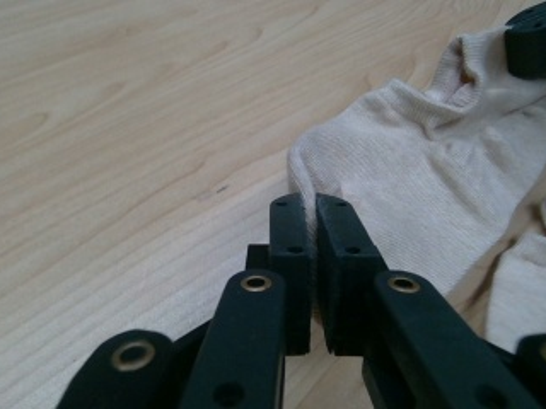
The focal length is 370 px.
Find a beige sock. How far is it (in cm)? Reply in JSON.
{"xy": [432, 155], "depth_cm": 16.0}
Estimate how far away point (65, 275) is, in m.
0.156
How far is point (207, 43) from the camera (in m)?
0.276
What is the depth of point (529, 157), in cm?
16.7
